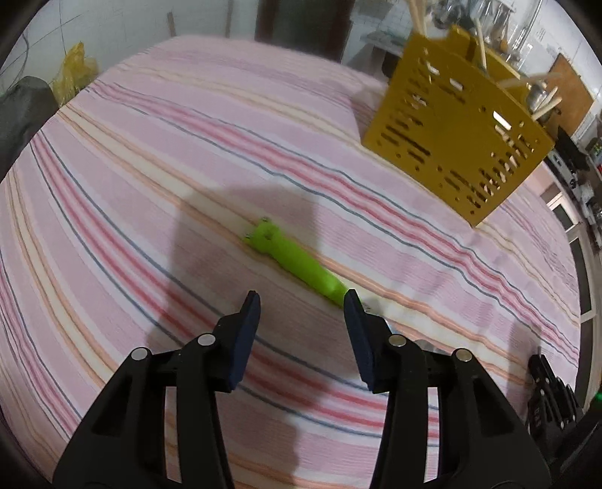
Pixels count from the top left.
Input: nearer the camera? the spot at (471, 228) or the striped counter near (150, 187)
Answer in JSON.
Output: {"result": "striped counter near (150, 187)"}
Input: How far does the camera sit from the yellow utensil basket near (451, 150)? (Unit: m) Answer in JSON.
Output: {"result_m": 0.163}
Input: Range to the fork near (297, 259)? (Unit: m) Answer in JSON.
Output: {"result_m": 0.136}
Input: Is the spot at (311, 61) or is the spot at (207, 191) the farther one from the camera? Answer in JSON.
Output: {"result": "spot at (311, 61)"}
